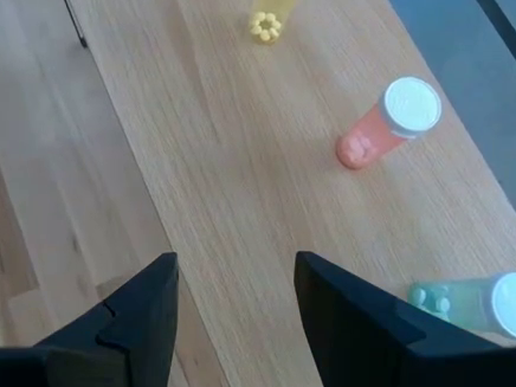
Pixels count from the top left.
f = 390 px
How far must I translate sideways so my jaws align with the pink bottle located at (388, 122) in centimeters? right 7
Is the green bottle located at (483, 307) inside 20cm of the manipulator's finger tips? (yes/no) Yes
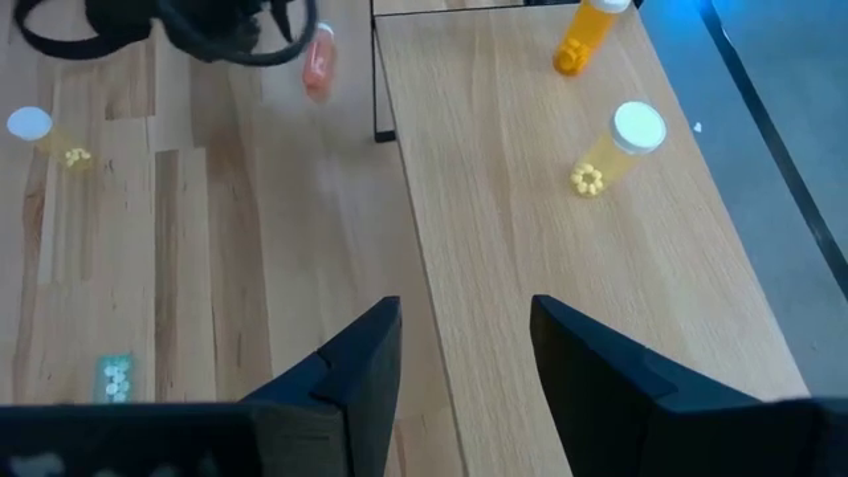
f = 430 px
How far must I translate sideways so my jaws align with the orange bottle located at (584, 35) in centimeters? right 8
